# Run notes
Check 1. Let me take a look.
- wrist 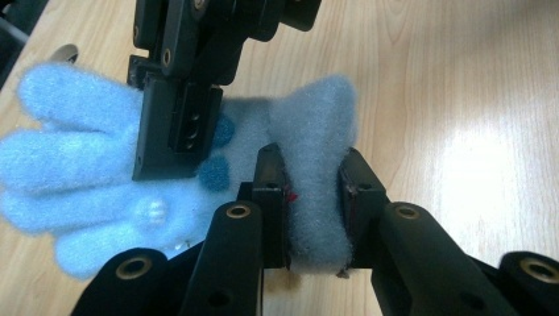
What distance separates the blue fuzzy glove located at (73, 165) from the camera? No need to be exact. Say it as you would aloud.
Nine centimetres.
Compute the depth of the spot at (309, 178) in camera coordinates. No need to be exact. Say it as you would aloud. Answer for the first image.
Eight centimetres.
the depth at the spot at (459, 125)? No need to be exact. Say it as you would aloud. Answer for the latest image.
Twenty centimetres.
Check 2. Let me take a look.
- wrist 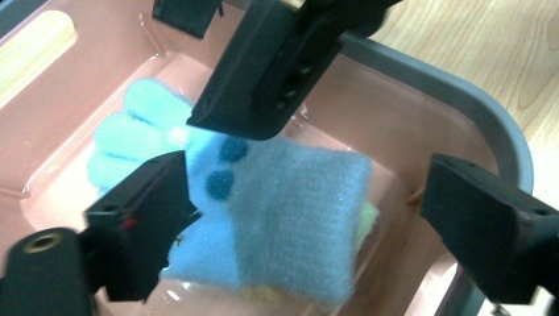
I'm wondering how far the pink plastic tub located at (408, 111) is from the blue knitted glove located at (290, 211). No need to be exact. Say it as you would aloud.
Seven centimetres.
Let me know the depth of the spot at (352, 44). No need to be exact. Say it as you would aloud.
Twelve centimetres.
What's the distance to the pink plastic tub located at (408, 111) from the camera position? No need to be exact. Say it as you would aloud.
Thirteen centimetres.
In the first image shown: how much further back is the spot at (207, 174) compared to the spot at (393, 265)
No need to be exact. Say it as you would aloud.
Four centimetres.
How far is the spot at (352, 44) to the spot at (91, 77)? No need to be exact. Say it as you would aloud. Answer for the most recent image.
Twenty centimetres.
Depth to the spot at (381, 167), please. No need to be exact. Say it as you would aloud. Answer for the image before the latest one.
Twenty-one centimetres.
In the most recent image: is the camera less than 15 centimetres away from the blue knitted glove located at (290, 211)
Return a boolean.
True
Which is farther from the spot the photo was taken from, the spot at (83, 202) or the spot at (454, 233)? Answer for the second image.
The spot at (83, 202).
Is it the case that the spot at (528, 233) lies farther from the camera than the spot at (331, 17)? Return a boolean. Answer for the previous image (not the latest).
False
